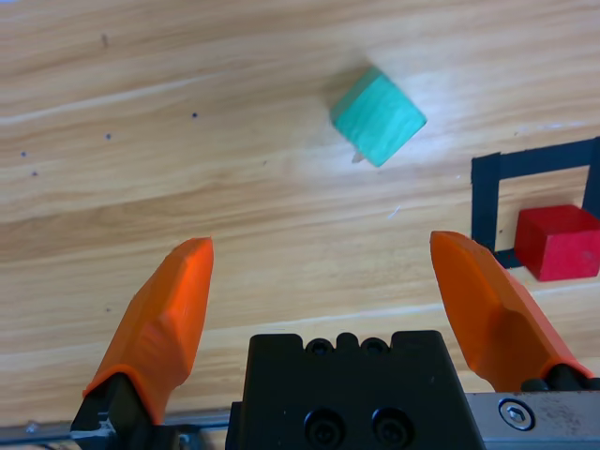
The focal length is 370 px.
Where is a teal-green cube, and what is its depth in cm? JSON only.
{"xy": [377, 116], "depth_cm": 21.2}
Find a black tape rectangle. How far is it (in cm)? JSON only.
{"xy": [487, 192], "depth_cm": 27.5}
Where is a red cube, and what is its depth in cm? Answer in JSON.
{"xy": [559, 244], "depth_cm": 24.8}
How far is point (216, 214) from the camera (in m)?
0.292
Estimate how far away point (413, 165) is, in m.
0.267
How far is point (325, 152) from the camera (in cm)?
26.5
